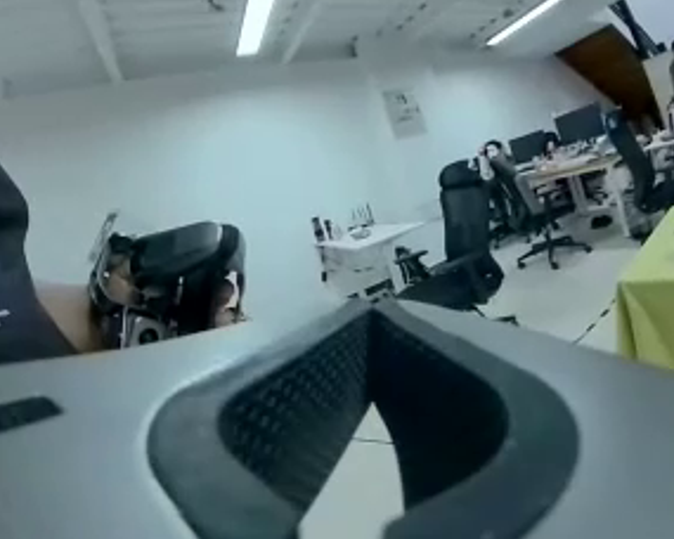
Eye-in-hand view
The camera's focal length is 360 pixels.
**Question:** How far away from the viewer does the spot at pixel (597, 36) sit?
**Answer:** 4.19 meters.

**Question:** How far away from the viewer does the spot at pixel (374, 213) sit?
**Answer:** 3.79 meters.

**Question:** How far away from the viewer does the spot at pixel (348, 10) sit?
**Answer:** 2.87 meters.

